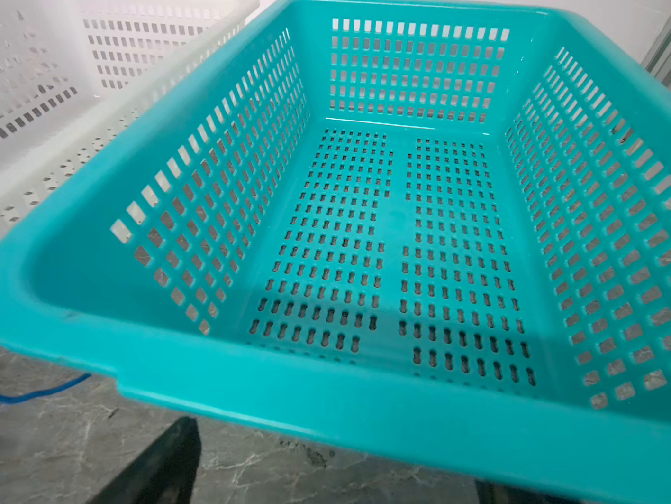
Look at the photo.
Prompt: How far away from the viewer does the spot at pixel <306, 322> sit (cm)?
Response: 19.8

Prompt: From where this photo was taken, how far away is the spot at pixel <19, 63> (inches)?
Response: 12.6

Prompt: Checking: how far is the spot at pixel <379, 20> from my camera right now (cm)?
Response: 30.3

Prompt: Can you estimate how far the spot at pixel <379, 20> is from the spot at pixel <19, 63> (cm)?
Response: 36.4

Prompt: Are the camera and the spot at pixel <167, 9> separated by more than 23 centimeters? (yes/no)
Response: Yes.

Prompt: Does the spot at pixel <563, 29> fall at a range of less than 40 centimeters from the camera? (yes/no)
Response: Yes.

